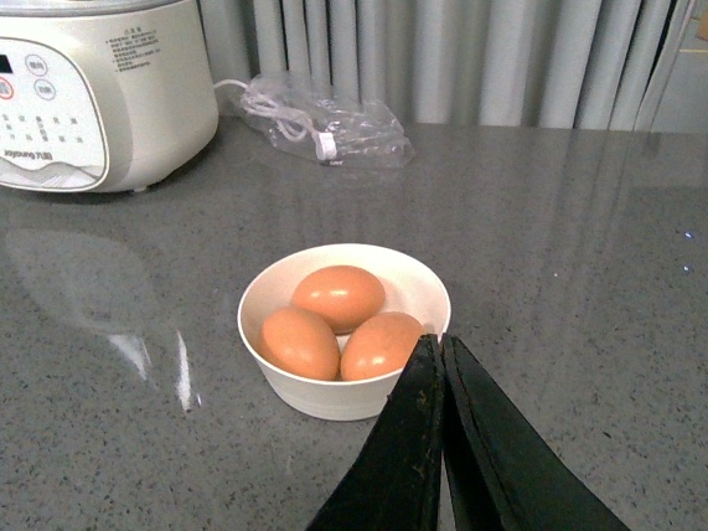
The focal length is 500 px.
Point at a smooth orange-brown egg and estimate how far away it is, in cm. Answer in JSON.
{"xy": [380, 348], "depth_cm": 25.5}
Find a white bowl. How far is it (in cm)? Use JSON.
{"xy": [415, 289], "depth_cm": 31.5}
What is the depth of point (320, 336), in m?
0.265
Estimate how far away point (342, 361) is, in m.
0.260
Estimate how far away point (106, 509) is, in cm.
22.7
